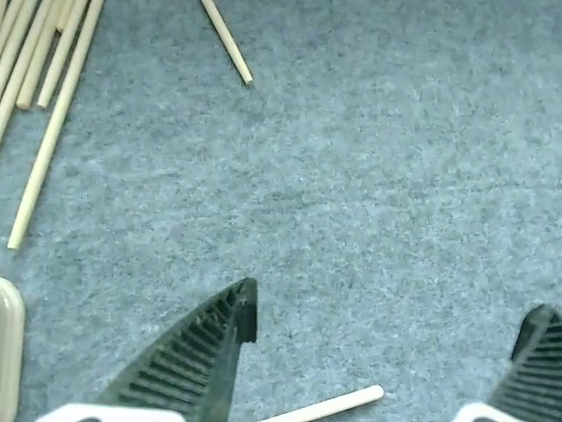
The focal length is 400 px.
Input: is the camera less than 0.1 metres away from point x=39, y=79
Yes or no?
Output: No.
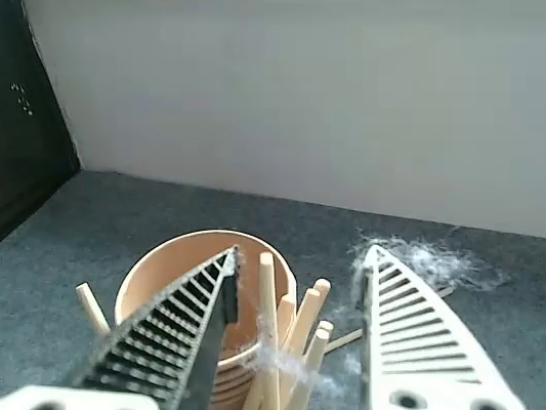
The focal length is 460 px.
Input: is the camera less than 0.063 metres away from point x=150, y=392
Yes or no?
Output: No.
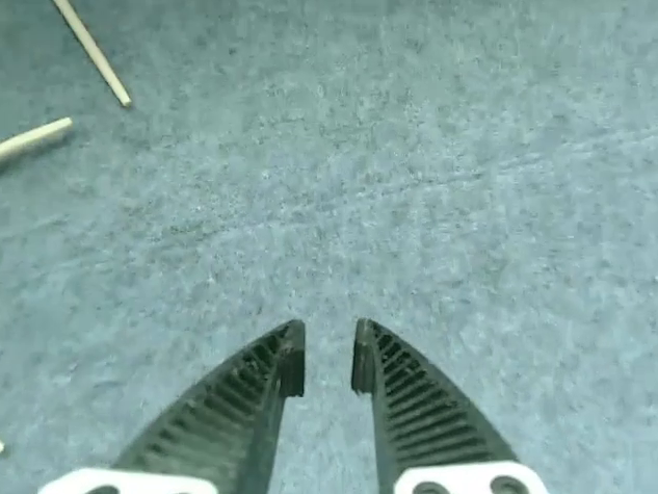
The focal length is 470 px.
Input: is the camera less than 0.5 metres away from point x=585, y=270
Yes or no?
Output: Yes.
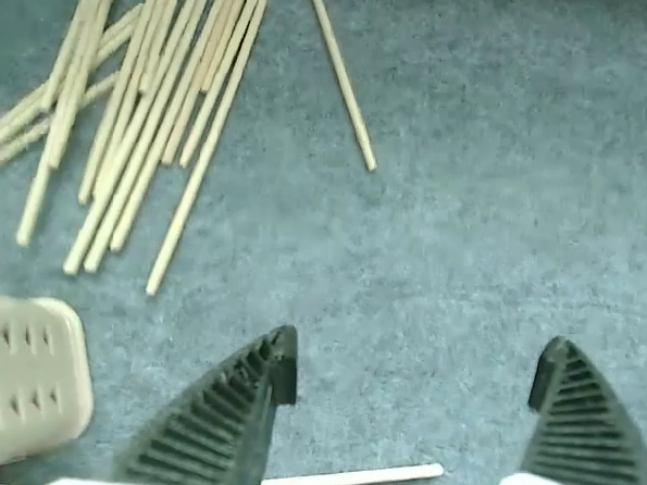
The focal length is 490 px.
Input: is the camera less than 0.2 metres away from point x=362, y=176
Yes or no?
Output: No.
